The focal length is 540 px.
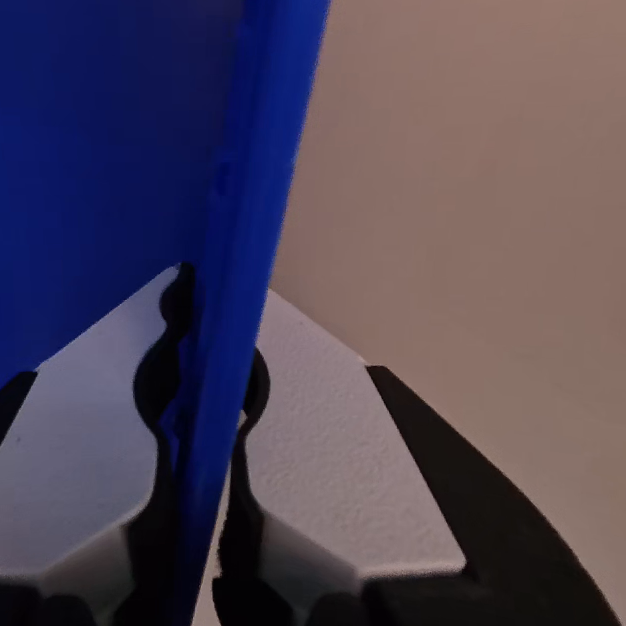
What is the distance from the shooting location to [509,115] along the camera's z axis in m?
0.153

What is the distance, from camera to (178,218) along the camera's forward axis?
155 millimetres

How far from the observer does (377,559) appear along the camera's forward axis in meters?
0.068

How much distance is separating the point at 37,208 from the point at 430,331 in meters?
0.129

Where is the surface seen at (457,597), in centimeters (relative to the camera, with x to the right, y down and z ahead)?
(1.5, 3.3, 6.6)

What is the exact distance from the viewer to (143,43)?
0.442ft

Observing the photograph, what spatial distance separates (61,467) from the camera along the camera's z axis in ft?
0.234

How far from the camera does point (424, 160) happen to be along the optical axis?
0.157 metres

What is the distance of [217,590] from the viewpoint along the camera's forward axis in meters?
0.234

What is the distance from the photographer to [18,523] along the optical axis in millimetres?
63

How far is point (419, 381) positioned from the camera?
0.622 feet

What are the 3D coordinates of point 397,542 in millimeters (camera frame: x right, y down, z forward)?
(9, 29, 70)

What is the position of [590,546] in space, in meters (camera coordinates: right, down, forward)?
(0.098, 0.086, 0.223)
